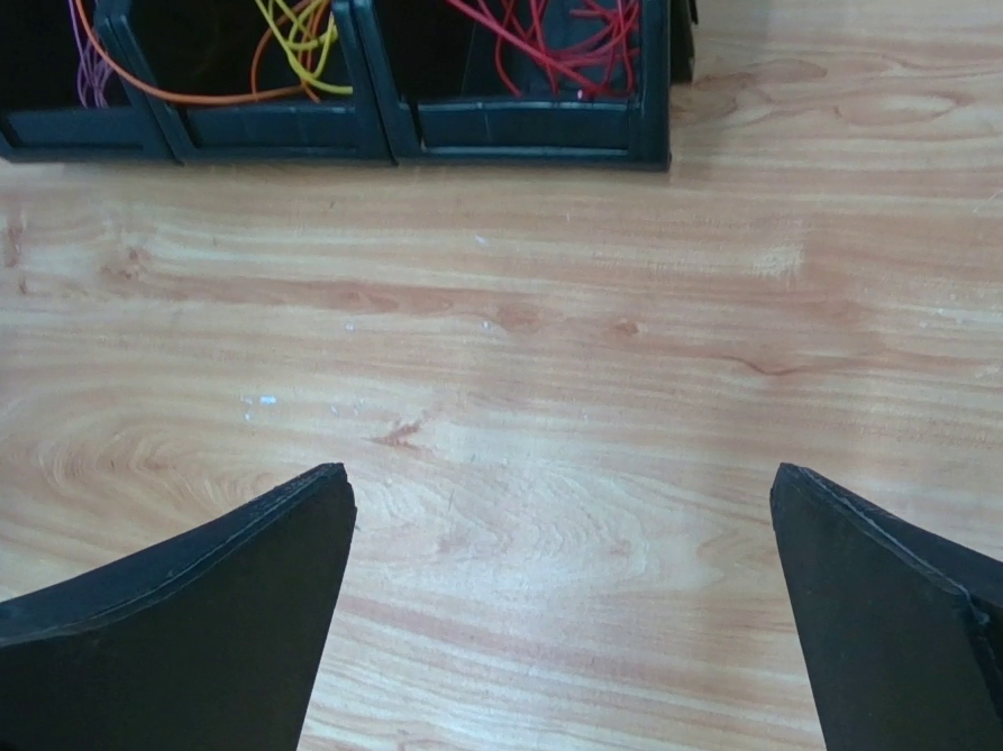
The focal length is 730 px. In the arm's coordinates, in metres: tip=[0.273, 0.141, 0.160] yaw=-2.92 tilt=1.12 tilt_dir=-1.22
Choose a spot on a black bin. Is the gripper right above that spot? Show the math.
Black bin: at (527, 127)
Spot straight below the gripper: (664, 523)
Gap right in the image ≈ -0.042 m
Gap up in the image ≈ 0.155 m
Image right, in the arm's axes = (cos(yaw), sin(yaw)) = (cos(-2.92), sin(-2.92)) = (-0.976, -0.220)
Image up, in the arm's axes = (-sin(yaw), cos(yaw)) = (0.220, -0.976)
Move = gap right × image right + gap up × image up = -0.042 × (-0.976, -0.220) + 0.155 × (0.220, -0.976) = (0.075, -0.142) m
New position = tip + move = (0.273, 0.141) + (0.075, -0.142) = (0.348, -0.001) m
Distance to move = √(0.075² + (-0.142)²) = 0.161 m
Lined up (within 0.02 m)? 0.161 ≥ 0.02, so no
